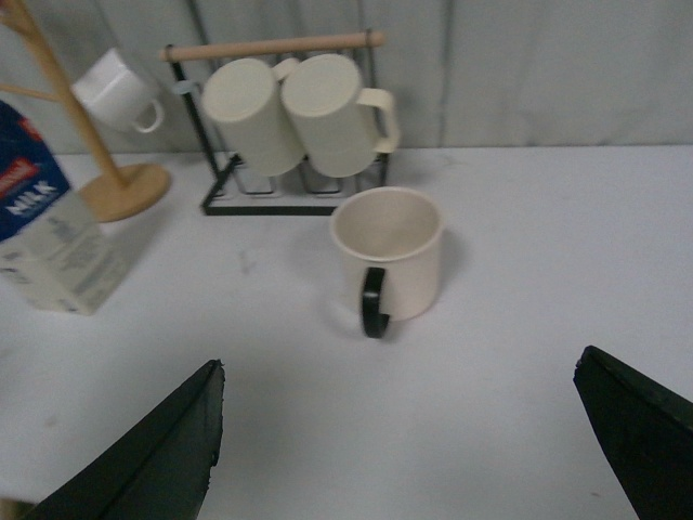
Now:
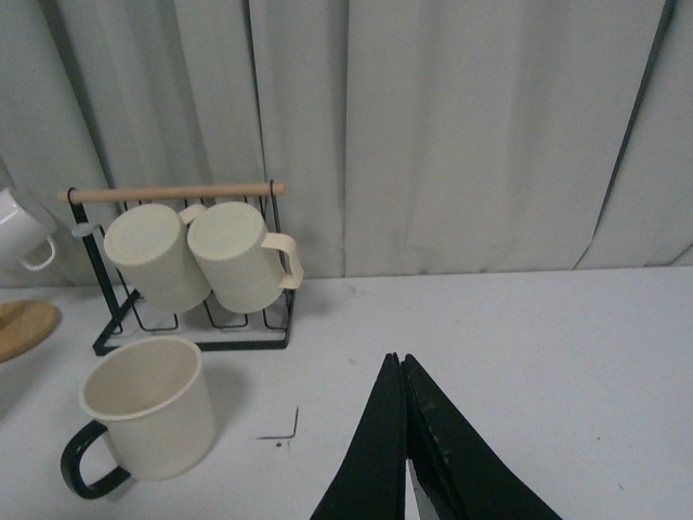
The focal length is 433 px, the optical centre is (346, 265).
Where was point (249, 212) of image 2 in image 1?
[344, 65]
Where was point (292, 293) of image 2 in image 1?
[386, 161]
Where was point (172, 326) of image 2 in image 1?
[270, 190]
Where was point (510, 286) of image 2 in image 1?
[635, 161]
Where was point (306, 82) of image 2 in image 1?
out of view
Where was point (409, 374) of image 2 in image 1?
on the gripper
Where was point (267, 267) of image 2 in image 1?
[362, 127]
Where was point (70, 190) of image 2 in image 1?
[168, 46]
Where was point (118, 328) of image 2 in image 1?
[221, 191]
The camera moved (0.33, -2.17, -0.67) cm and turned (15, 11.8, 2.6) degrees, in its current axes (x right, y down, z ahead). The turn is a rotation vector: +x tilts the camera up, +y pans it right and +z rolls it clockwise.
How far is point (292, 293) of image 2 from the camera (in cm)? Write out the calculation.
In image 1: (386, 161)
Lens distortion: small
With the camera's turn undone = (386, 161) rotated by (-15, -11.8, -2.6) degrees = (294, 277)
Shift in y = 277 − 293 = -16 px
Pixels from centre = 277 − 265 = 12 px
Depth = (focal length × move down − pixels from centre × move ahead) ÷ shift = (433 × (-2.17) − 12 × (-0.67)) ÷ (-16) = (-939.61 − (-8.04)) ÷ (-16) = -931.57 ÷ (-16) = 58.2 cm
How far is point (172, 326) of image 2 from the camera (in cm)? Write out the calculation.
In image 1: (270, 190)
Lens distortion: small
With the camera's turn undone = (270, 190) rotated by (-15, -11.8, -2.6) degrees = (173, 309)
Shift in y = 309 − 326 = -17 px
Pixels from centre = 309 − 265 = 44 px
Depth = (focal length × move down − pixels from centre × move ahead) ÷ shift = (433 × (-2.17) − 44 × (-0.67)) ÷ (-17) = (-939.61 − (-29.48)) ÷ (-17) = -910.13 ÷ (-17) = 53.5 cm
